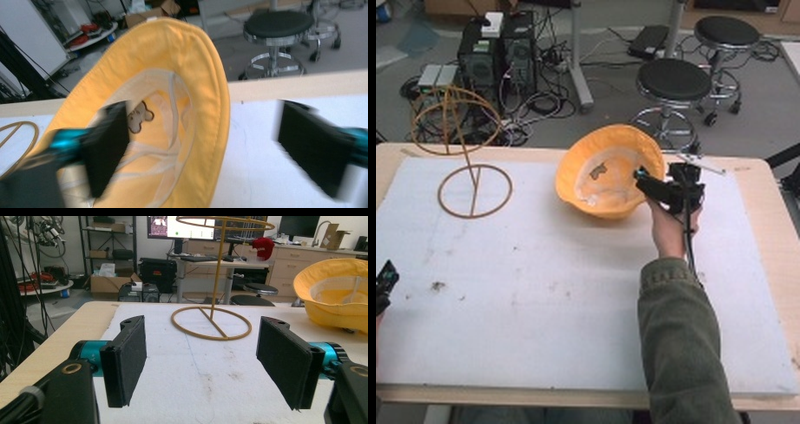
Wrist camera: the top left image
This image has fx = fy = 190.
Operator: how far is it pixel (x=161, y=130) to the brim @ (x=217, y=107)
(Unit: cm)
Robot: Roughly 15.9 cm.
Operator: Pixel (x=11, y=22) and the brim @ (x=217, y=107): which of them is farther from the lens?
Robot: Pixel (x=11, y=22).
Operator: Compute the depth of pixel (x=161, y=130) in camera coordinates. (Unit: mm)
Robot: Roughly 248 mm.
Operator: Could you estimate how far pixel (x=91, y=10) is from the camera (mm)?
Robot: Roughly 2844 mm.
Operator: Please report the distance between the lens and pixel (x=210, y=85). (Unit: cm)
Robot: Roughly 11.0 cm.
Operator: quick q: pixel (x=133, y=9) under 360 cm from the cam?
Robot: Yep.
